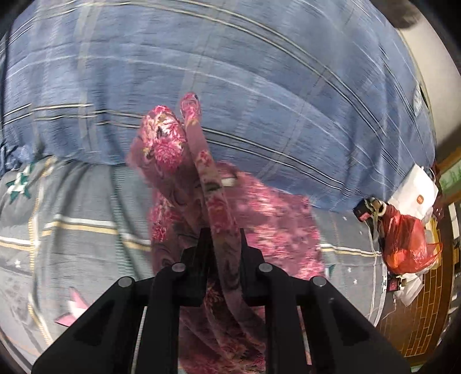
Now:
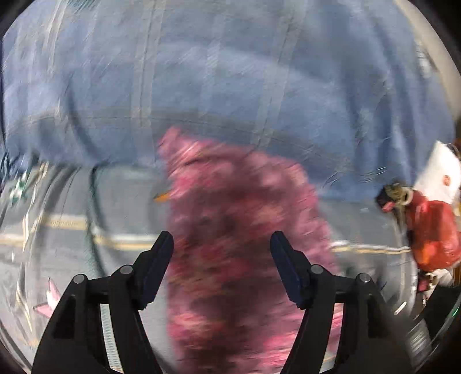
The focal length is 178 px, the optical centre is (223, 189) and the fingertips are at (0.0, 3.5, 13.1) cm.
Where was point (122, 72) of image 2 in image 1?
[169, 79]
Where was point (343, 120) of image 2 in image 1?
[341, 150]
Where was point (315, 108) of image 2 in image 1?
[323, 138]
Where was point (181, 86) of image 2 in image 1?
[225, 107]
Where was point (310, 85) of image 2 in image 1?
[323, 121]
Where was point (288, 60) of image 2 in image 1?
[313, 99]
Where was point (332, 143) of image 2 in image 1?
[329, 166]
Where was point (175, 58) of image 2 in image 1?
[226, 79]
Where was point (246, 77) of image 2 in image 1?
[278, 109]
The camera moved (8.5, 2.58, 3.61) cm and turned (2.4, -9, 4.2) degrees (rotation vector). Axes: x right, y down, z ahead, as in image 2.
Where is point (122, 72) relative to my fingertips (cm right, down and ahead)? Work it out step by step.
In image 1: (169, 79)
Lens distortion: too large to triangulate
Depth ≈ 16.7 cm
Right of the camera ≈ -13.3 cm
Down from the camera ≈ -15.4 cm
From the fingertips = (right, down, depth) - fingertips = (-13.3, -15.4, 16.7) - (0.0, 3.5, 13.1) = (-13.3, -18.9, 3.6) cm
Would closing now pinch that exact spot? no
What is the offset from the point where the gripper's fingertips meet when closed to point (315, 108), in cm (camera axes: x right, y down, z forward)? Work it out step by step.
In image 1: (323, 138)
Lens distortion: too large to triangulate
Depth ≈ 22.4 cm
Right of the camera ≈ 13.9 cm
Down from the camera ≈ -12.3 cm
From the fingertips = (right, down, depth) - fingertips = (13.9, -12.3, 22.4) - (0.0, 3.5, 13.1) = (13.9, -15.8, 9.3) cm
Would closing now pinch that exact spot? no
